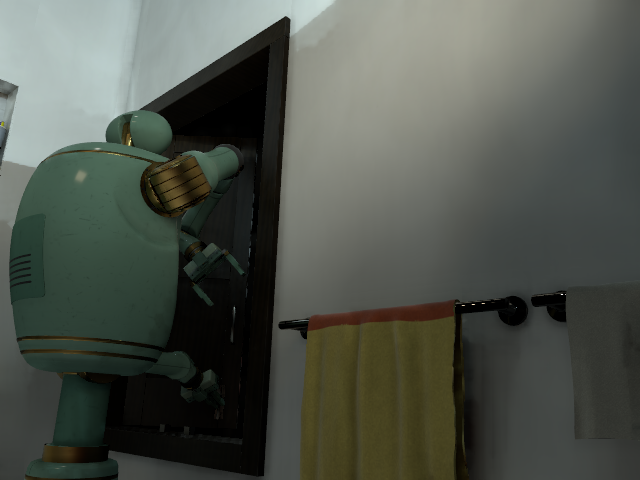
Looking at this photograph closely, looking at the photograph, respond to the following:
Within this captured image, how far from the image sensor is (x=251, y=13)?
5.363 feet

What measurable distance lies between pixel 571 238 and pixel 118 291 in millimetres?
825

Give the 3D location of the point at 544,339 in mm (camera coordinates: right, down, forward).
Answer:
(342, 151, 823)

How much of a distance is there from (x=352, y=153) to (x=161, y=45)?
1.187 m

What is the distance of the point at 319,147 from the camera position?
1280 mm

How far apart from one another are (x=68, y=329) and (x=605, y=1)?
43.91 inches

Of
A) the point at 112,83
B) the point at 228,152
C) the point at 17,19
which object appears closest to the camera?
the point at 228,152

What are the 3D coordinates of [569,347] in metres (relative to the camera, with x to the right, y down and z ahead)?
(0.367, 0.158, 0.796)

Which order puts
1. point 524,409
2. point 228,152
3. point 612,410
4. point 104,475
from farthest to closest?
1. point 228,152
2. point 104,475
3. point 524,409
4. point 612,410

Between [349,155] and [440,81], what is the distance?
0.251 meters

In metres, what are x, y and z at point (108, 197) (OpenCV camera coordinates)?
(-0.423, -0.085, 1.081)

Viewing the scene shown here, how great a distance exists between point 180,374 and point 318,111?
2.812 ft

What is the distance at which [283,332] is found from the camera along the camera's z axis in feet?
3.989

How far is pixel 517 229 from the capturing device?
894 mm

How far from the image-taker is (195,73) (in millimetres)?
1789

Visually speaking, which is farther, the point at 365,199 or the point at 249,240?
the point at 249,240

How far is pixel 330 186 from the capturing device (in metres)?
1.223

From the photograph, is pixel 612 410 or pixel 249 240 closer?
pixel 612 410

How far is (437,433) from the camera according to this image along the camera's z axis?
2.682 ft

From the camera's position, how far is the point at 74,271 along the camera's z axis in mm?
1044

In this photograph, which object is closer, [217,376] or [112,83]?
[217,376]

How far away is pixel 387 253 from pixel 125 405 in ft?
3.742

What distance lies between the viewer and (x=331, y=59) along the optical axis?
1326 millimetres
